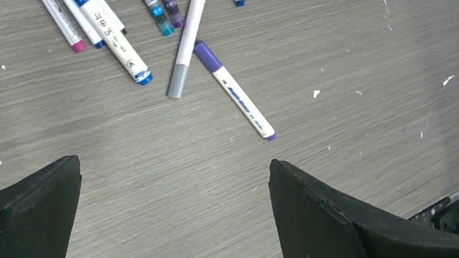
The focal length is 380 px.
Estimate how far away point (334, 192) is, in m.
0.103
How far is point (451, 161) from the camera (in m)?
0.506
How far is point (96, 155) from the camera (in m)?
0.314
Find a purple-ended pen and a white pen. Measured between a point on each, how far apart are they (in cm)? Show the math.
Purple-ended pen: pixel (209, 60), depth: about 34.6 cm
White pen: pixel (189, 36), depth: about 33.5 cm
Offset across the image: about 2.7 cm
Depth offset = 34.6 - 33.5 = 1.1 cm
Total distance = sqrt(offset across the image^2 + depth offset^2) = sqrt(2.7^2 + 1.1^2) = 2.9 cm
